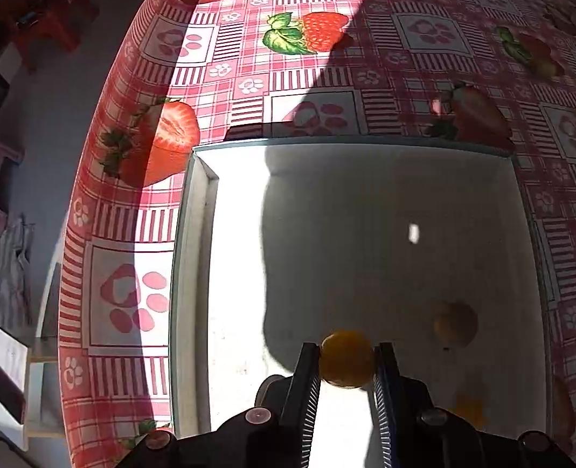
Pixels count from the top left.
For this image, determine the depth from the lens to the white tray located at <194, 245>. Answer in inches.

7.9 inches.

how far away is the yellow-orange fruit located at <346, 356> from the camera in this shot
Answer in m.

0.107 metres.

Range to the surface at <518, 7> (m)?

0.300 metres.

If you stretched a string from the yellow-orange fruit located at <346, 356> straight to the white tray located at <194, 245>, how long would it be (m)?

0.126 metres.

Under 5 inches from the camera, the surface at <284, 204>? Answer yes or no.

No.

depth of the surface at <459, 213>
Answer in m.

0.200 metres.

